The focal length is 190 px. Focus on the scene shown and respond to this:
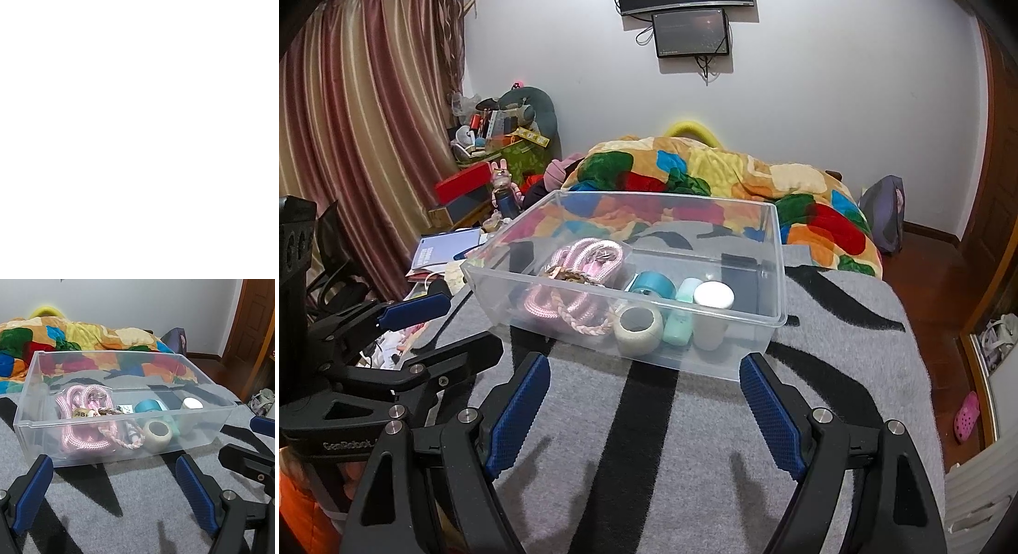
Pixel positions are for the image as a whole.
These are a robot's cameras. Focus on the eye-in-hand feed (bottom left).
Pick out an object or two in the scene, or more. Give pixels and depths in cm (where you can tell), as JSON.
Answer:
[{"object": "white tape roll", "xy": [157, 433], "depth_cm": 20.0}, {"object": "grey striped blanket", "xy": [115, 515], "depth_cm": 16.3}, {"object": "teal tape roll", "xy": [146, 406], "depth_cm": 24.8}, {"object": "pink braided cord", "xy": [89, 445]}]

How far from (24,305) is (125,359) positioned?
1.529m

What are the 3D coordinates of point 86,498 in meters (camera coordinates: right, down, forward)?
(-0.049, 0.084, 0.171)

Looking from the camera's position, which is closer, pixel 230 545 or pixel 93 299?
pixel 230 545

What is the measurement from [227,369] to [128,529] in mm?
2541

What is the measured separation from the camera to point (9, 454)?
181 millimetres

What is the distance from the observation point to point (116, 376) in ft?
1.016

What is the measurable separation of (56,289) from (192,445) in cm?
163.3

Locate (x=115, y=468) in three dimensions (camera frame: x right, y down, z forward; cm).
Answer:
(-2.4, 5.9, 20.6)

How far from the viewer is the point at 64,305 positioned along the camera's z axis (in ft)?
4.350

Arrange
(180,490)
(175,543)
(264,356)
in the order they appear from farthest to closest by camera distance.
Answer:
1. (264,356)
2. (180,490)
3. (175,543)

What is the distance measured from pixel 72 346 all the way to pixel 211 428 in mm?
697

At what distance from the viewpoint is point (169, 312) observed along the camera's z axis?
1.738 meters

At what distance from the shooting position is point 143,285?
1.443 metres

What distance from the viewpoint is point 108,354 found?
10.99 inches

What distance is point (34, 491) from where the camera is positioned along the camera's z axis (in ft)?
0.245

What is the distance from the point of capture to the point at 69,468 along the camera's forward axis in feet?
0.631

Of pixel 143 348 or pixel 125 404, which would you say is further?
pixel 143 348
